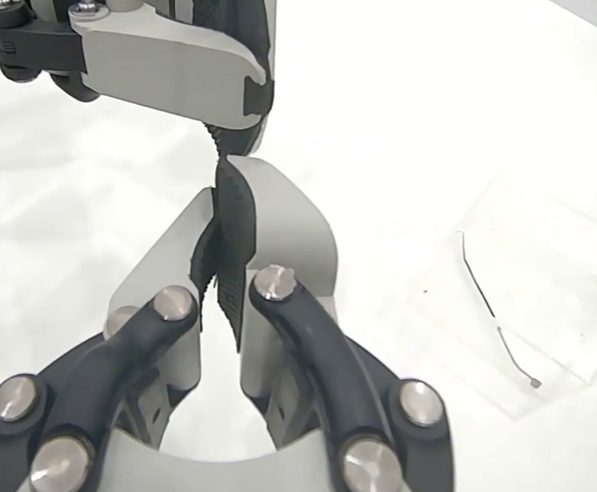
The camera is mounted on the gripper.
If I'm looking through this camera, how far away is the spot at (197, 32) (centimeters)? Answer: about 9 cm
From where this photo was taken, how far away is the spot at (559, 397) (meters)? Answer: about 0.26 m
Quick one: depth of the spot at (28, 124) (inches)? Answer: about 15 in
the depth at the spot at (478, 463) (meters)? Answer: about 0.25 m
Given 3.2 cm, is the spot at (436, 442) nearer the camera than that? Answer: no
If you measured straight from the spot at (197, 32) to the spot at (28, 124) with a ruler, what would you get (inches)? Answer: about 15 in
